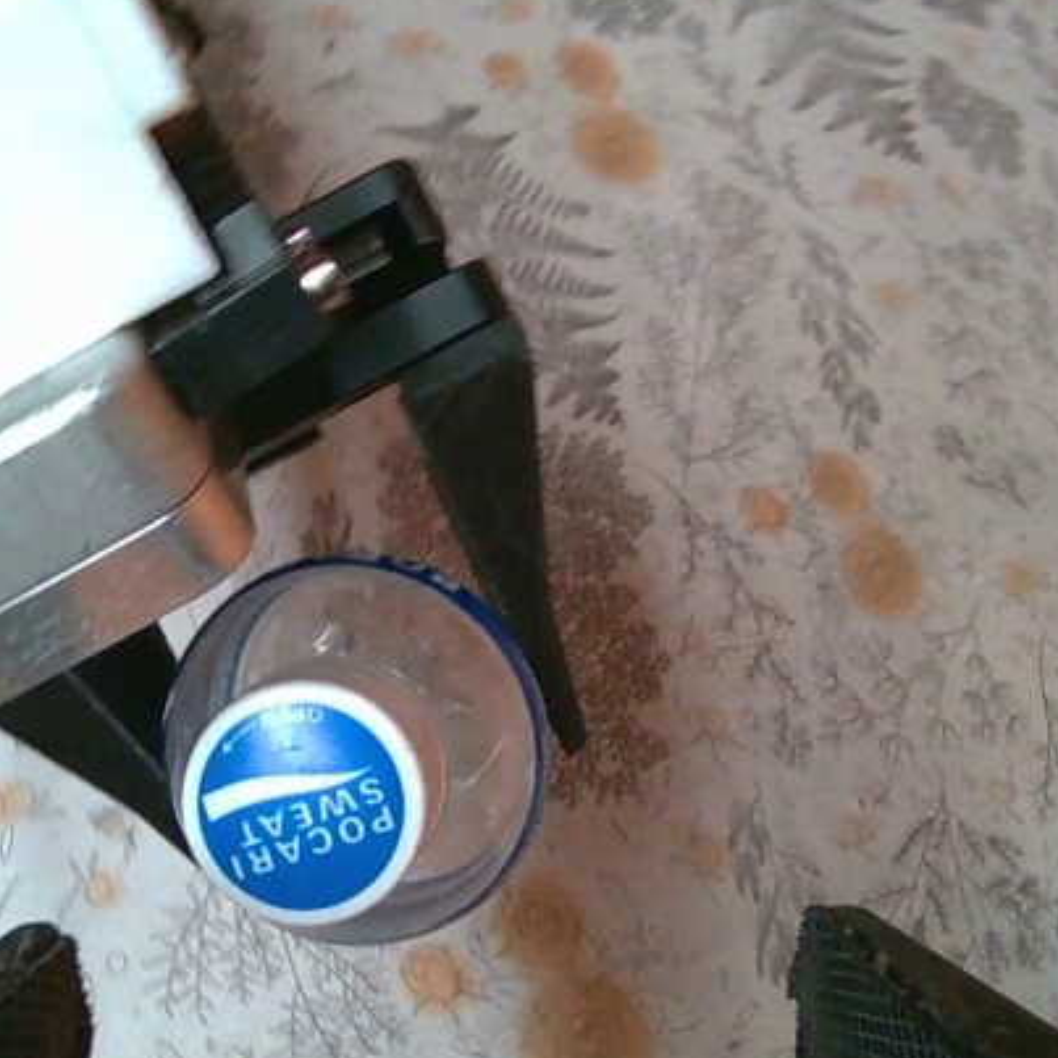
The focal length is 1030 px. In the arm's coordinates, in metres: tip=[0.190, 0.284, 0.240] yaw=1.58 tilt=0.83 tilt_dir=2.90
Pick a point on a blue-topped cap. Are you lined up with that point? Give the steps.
Blue-topped cap: pixel (303, 799)
Going straight down, the gripper lands at: (238, 974)
Offset right in the image ≈ -0.011 m, ignoring height (the point only appears right of the landing spot because of the viewpoint)
Offset up in the image ≈ 0.018 m
Image right, in the arm's axes = (cos(yaw), sin(yaw)) = (cos(1.58), sin(1.58)) = (-0.009, 1.000)
Image up, in the arm's axes = (-sin(yaw), cos(yaw)) = (-1.000, -0.009)
Move = offset right * image right + offset up * image up = -0.011 * (-0.009, 1.000) + 0.018 * (-1.000, -0.009) = (-0.018, -0.011) m
New position = tip + move = (0.190, 0.284) + (-0.018, -0.011) = (0.172, 0.273) m
Distance to move = sqrt((-0.018)^2 + (-0.011)^2) = 0.021 m
Lined up (within 0.02 m)? 0.021 >= 0.02, so no
